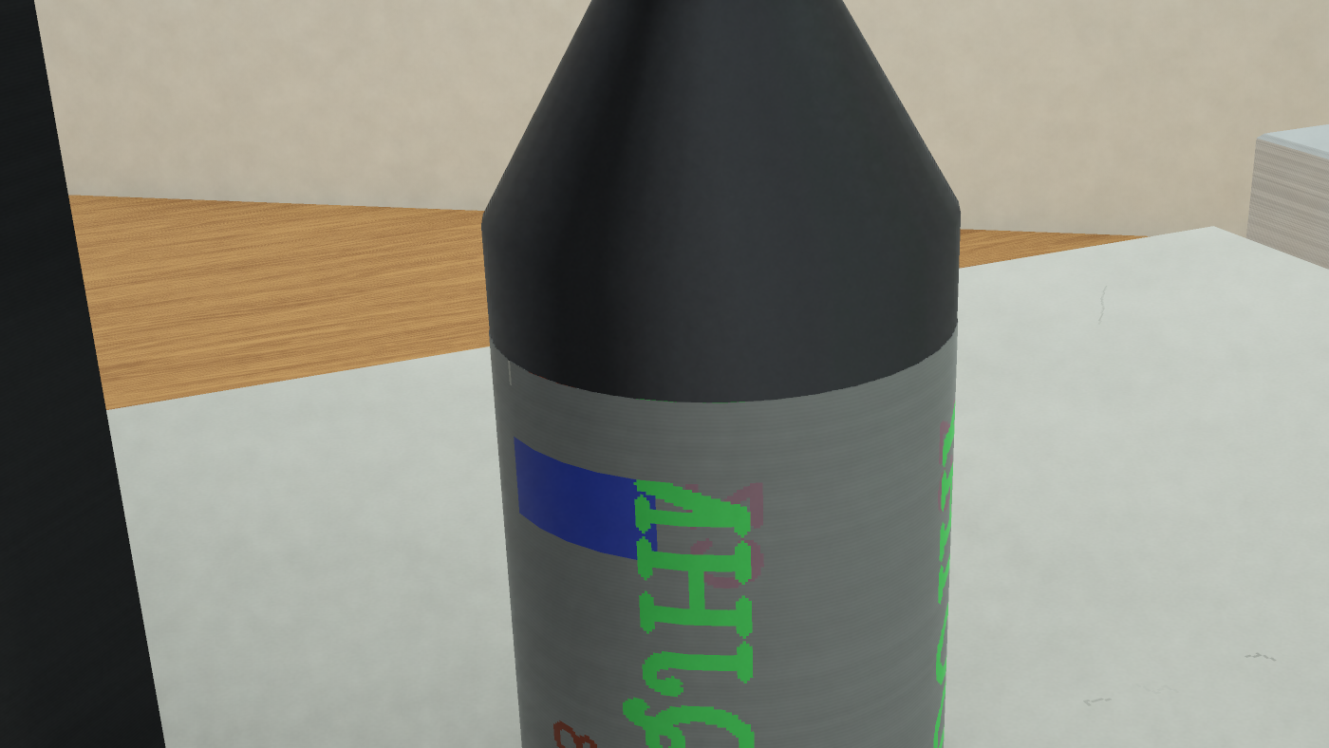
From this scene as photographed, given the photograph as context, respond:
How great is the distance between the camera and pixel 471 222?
9.648 ft

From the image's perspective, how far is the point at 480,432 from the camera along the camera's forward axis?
37.0 centimetres

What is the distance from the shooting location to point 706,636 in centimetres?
18.3

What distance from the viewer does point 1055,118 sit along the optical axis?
105.80 inches

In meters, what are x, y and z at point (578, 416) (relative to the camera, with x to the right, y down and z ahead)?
(-0.010, 0.005, 0.179)

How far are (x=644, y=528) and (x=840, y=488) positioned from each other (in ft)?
0.073

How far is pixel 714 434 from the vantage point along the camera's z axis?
174mm

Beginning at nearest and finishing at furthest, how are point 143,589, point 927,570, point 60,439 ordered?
1. point 60,439
2. point 927,570
3. point 143,589

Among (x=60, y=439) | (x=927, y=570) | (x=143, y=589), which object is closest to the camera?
(x=60, y=439)

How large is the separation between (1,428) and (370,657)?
12.9 cm

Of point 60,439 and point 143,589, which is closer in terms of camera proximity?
point 60,439

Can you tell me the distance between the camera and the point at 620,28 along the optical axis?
0.176 metres

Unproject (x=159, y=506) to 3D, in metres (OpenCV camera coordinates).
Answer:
(-0.106, 0.028, 0.339)

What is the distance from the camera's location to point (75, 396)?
0.169m

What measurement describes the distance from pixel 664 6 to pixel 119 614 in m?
0.090

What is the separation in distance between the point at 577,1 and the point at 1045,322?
2.491m

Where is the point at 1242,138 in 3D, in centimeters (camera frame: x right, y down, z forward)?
(93.9, -38.3, 262.4)

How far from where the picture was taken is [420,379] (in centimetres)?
40.2

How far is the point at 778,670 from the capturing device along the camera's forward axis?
18.5cm

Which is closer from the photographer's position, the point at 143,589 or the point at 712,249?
the point at 712,249

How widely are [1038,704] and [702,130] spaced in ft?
0.433

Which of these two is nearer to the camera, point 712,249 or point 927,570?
point 712,249

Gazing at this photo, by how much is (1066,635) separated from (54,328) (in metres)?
0.181
